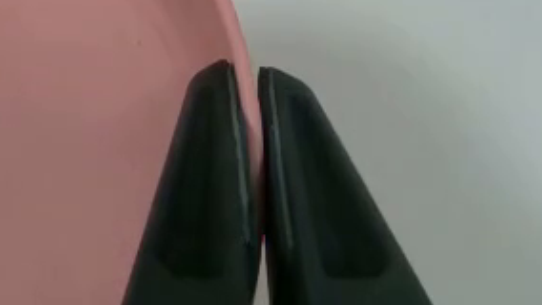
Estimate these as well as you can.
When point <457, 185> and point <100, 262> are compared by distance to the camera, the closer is point <100, 262>.
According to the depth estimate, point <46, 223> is 0.165 m from the camera.
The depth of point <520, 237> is 0.248 m.
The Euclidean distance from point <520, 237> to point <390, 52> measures 0.092 m.
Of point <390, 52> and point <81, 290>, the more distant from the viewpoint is point <390, 52>.
